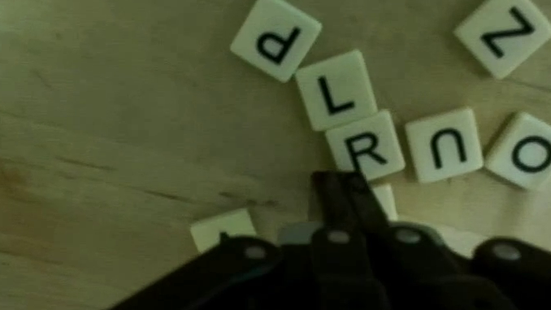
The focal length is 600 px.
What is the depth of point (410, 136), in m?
0.168
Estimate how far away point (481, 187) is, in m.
0.177
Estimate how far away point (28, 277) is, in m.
0.195
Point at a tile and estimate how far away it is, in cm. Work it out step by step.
Location: (505, 28)
Opposite edges: (482, 5), (528, 56)
Size in pixels = √((528 - 482)² + (56 - 5)²) = 69 px
True size ≈ 1.9 cm
Distance from the camera = focal length · true size / size in pixels = 600 · 1.9 / 69 = 16.5 cm
